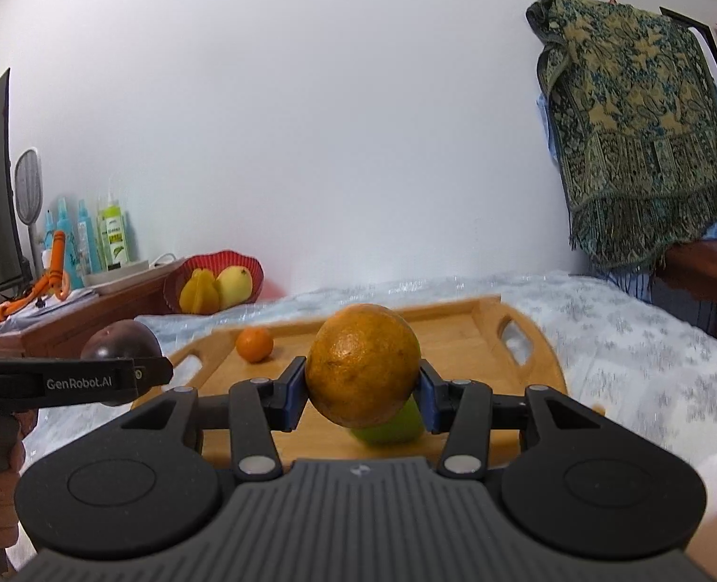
[request] the camera and pixel [217, 437] less than 390 millimetres apart?
(A) No (B) Yes
[reply] B
[request] How far does the camera sit from pixel [105, 236]?
(A) 681 millimetres (B) 1164 millimetres
[reply] A
[request] Pixel [354, 228] is how far from the camera?
(A) 759 millimetres (B) 1149 millimetres
[reply] A
[request] I want to know how far pixel [244, 11] is from the camera.
(A) 1272 millimetres (B) 643 millimetres (C) 1789 millimetres (D) 905 millimetres
[reply] B
